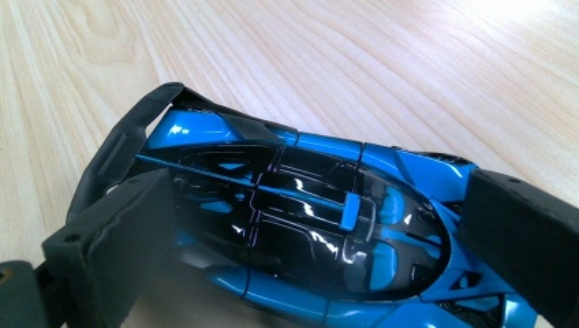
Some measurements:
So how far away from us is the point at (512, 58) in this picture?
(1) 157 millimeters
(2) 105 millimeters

1

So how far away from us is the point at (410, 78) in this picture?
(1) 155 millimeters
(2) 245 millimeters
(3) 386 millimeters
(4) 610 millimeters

1

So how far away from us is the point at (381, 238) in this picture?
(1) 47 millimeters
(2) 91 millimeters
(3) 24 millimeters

2

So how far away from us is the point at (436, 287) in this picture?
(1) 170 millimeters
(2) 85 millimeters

2

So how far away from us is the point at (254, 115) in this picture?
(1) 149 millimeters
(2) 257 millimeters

1

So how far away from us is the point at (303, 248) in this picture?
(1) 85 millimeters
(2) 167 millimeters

1

